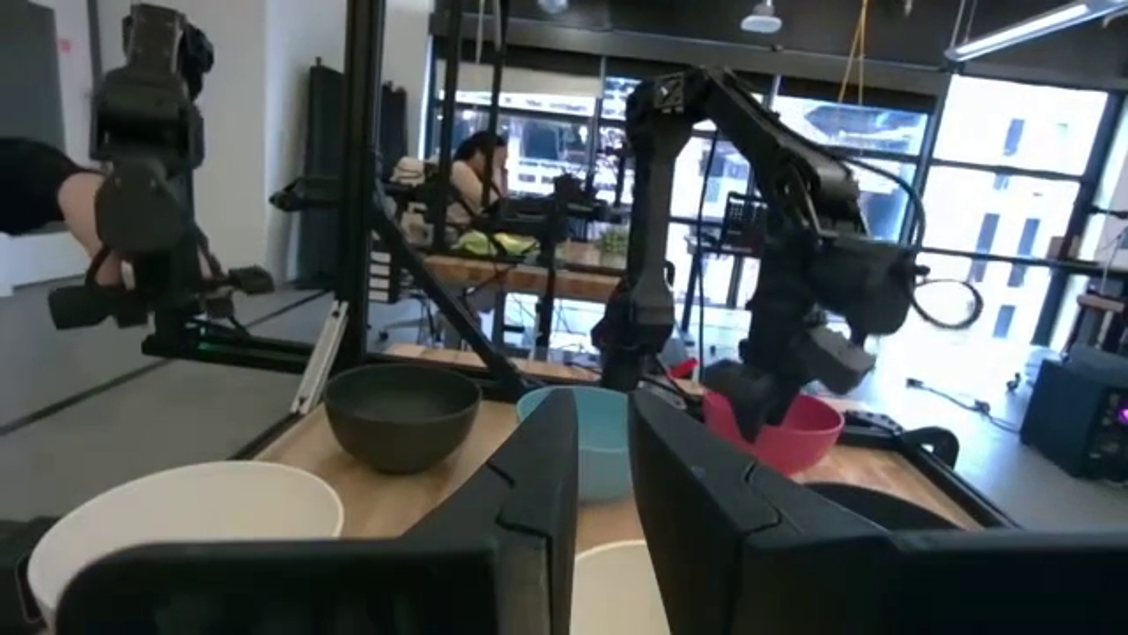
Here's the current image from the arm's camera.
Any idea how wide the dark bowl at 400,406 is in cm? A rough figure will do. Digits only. 13
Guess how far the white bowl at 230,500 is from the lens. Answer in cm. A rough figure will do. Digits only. 38
